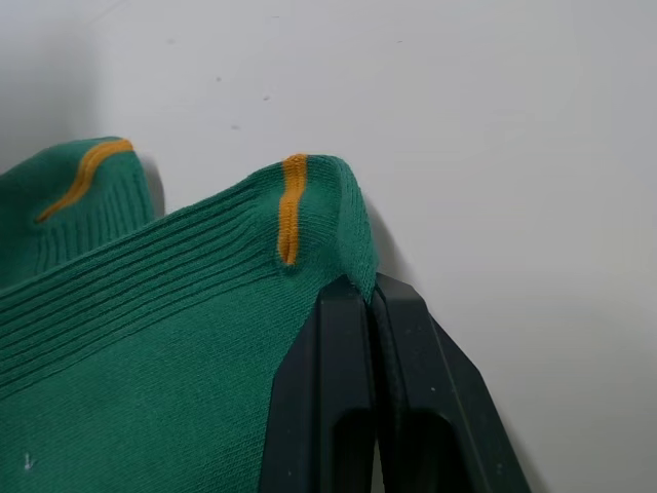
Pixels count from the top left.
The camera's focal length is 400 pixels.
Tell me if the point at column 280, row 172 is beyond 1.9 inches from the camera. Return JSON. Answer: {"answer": true}
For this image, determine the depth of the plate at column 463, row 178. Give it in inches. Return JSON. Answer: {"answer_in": null}
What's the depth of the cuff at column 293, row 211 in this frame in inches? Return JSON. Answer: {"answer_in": 4.4}
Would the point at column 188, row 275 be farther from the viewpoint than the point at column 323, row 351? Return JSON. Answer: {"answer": true}
